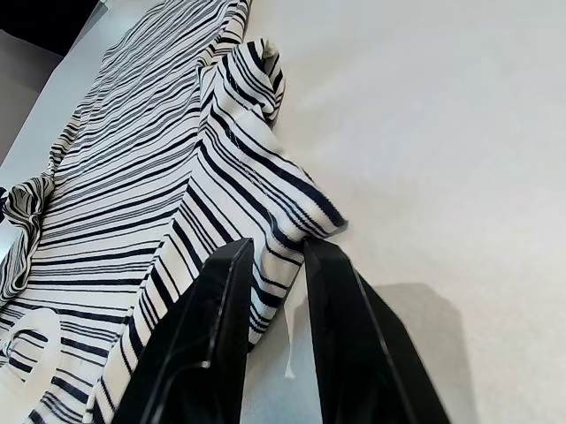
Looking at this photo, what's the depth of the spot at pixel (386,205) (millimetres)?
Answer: about 102 millimetres
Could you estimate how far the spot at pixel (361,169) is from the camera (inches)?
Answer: about 4.4 inches
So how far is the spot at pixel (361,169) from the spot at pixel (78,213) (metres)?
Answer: about 0.277 metres
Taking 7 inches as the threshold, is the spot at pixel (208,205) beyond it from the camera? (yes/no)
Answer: no
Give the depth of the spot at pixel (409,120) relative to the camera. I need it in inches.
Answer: about 4.3 inches
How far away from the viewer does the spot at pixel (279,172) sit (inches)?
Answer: about 4.9 inches
